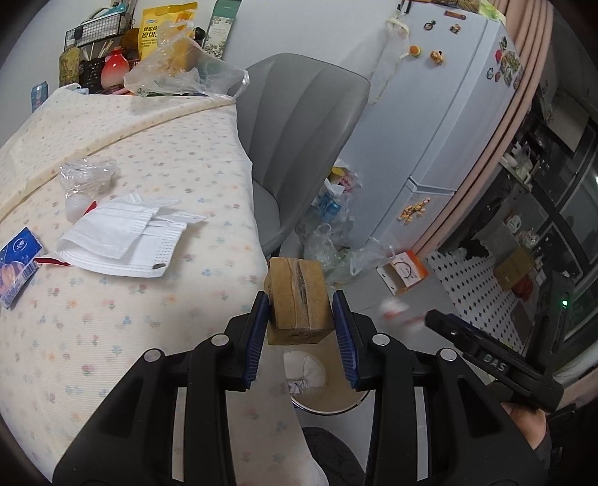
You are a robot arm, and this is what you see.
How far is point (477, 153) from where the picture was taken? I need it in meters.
Around 0.836 m.
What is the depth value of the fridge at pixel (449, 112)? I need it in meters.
About 0.630 m.
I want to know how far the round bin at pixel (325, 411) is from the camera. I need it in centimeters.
I'd estimate 37.7 cm.
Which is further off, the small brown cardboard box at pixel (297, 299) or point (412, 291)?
It's point (412, 291).
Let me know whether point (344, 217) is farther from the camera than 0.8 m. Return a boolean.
true
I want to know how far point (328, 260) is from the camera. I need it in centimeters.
It's 102.6 cm away.
